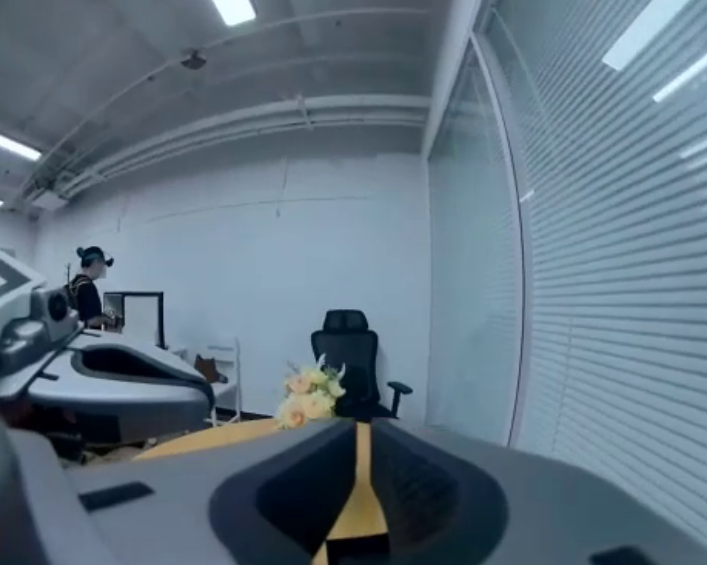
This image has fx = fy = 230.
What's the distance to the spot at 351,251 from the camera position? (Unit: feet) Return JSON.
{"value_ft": 6.7}
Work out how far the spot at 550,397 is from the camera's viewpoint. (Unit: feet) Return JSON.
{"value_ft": 1.4}
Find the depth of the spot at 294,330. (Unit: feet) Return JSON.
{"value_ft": 6.6}
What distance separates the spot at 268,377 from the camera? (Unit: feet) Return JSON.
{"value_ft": 6.5}
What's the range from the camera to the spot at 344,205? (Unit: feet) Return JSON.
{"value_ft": 6.9}
